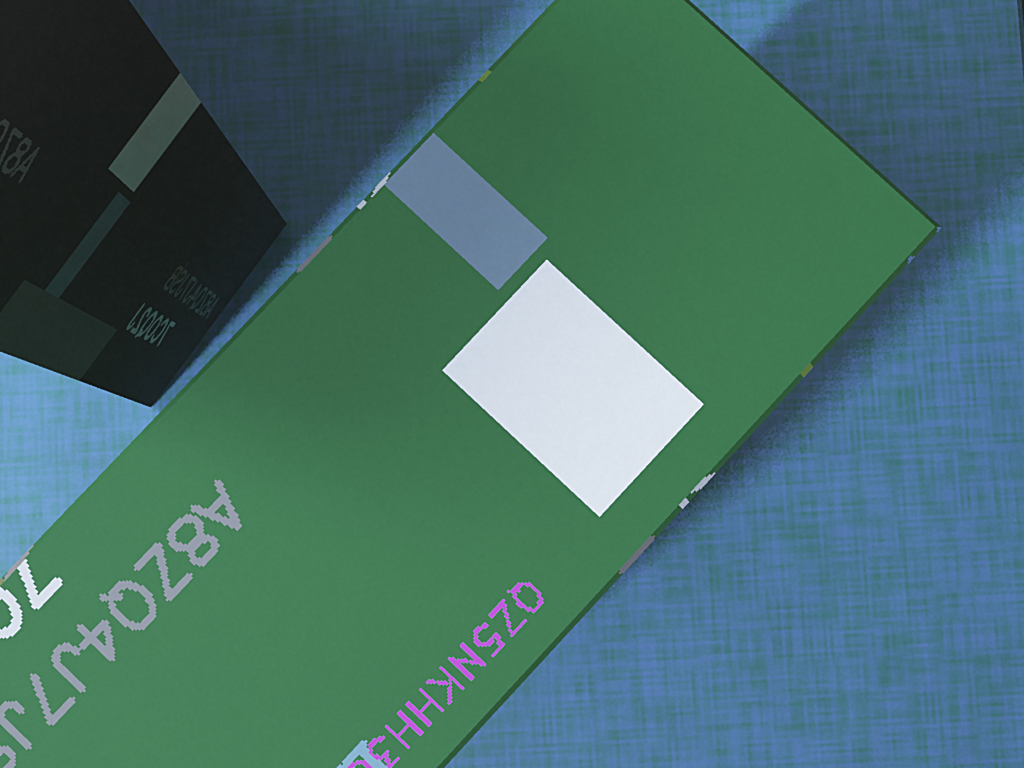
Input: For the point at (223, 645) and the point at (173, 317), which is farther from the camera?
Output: the point at (173, 317)
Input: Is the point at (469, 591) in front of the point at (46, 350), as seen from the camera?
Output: yes
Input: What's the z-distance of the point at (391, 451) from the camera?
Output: around 22.4 centimetres
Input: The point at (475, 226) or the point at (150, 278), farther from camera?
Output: the point at (150, 278)
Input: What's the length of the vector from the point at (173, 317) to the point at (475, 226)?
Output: around 19.3 centimetres
